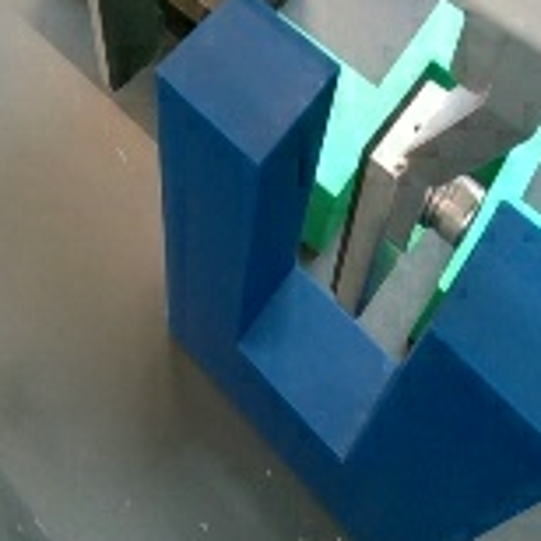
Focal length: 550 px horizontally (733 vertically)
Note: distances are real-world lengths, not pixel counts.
The distance from the point at (8, 430) to the point at (180, 191) is 9.8 centimeters.
Weighing the point at (226, 367) against the point at (110, 5) for camera distance, the nearer is the point at (110, 5).
The point at (180, 191) appears at a camera distance of 13.9 centimeters.
Of the point at (110, 26) and the point at (307, 521), the more remote from the camera is the point at (307, 521).
